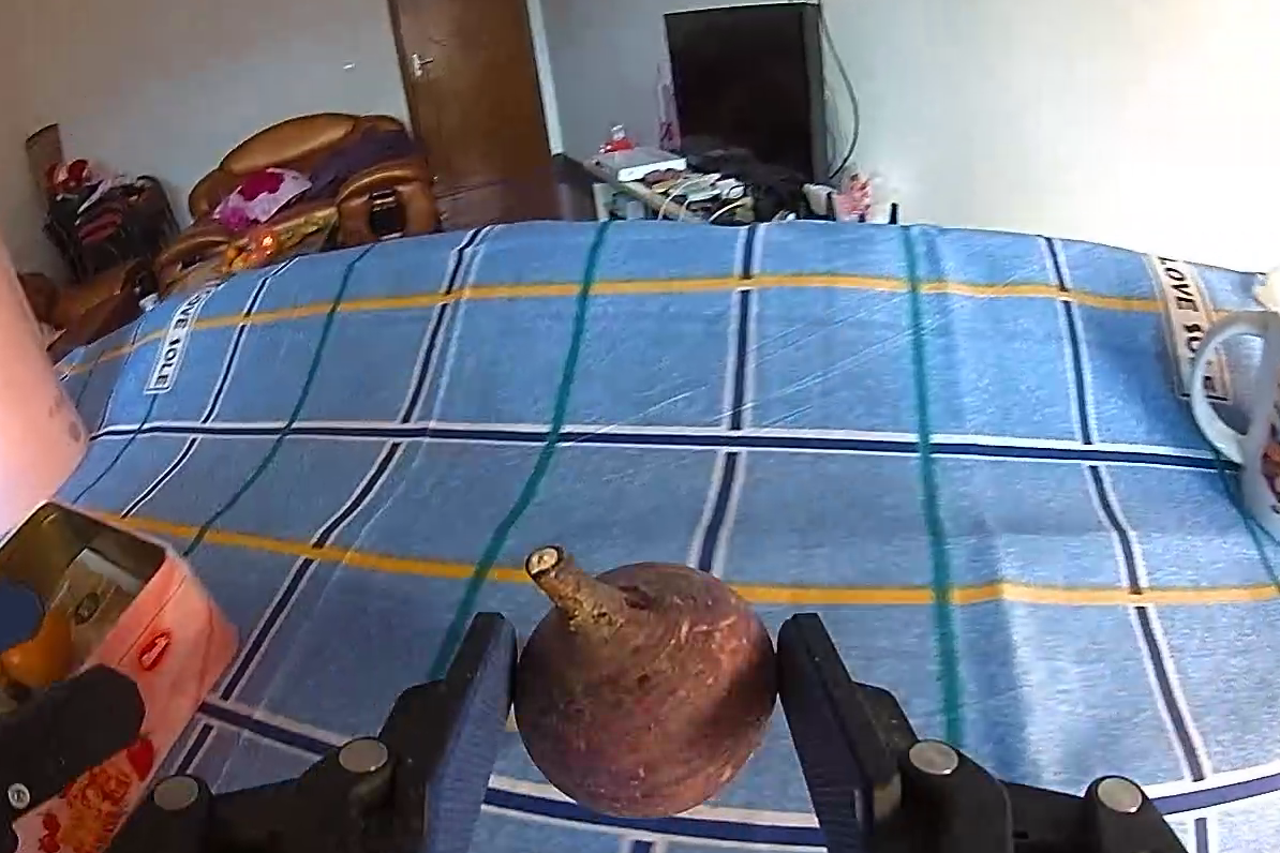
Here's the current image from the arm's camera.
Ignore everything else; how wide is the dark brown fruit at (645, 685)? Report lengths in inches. Probably around 1.8 inches.
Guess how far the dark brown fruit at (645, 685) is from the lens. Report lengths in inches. Close to 3.9 inches.
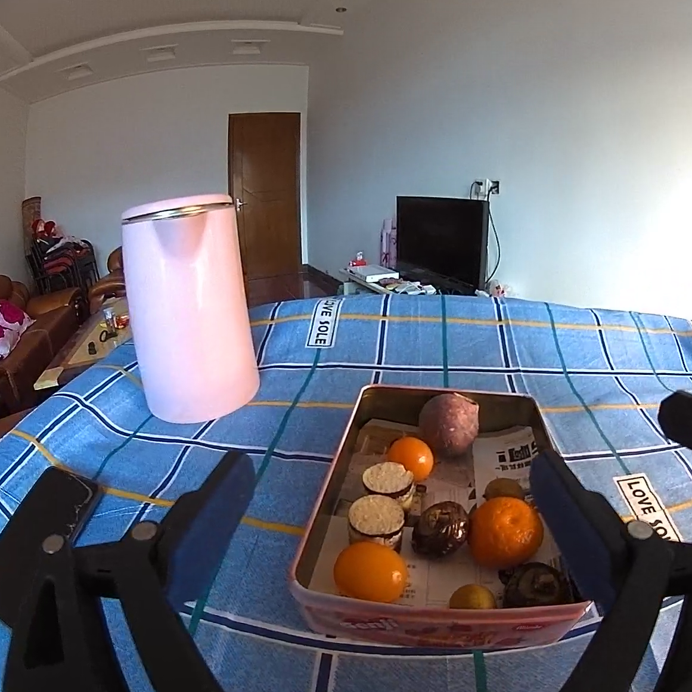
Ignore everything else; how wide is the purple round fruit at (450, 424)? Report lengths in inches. Probably around 1.9 inches.
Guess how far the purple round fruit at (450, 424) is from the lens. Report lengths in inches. Close to 10.5 inches.
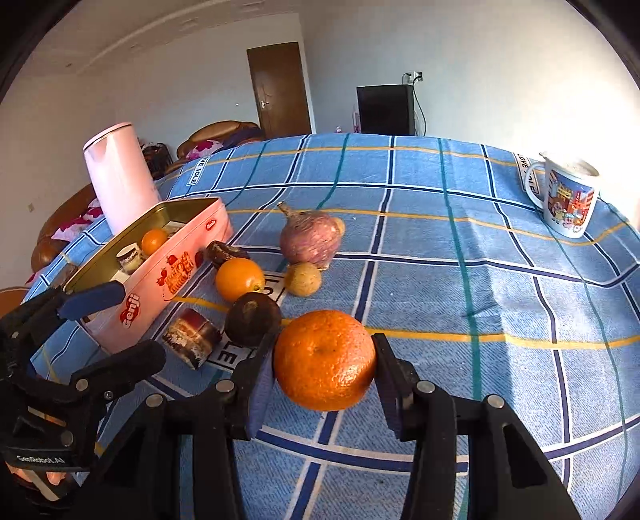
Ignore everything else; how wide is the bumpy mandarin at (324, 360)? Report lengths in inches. Probably around 1.7 inches.
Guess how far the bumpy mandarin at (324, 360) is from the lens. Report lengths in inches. Close to 3.6 inches.
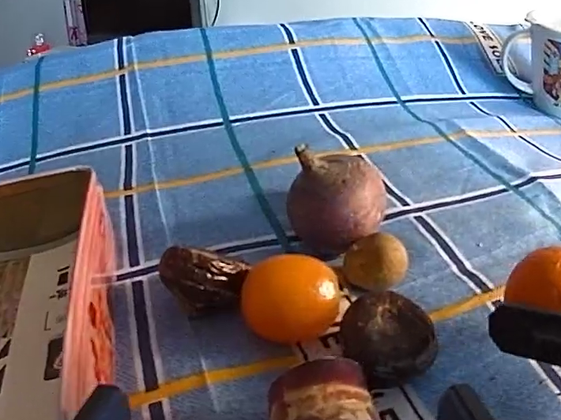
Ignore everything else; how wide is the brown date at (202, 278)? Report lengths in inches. Probably around 1.4 inches.
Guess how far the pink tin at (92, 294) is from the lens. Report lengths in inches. Close to 6.8 inches.
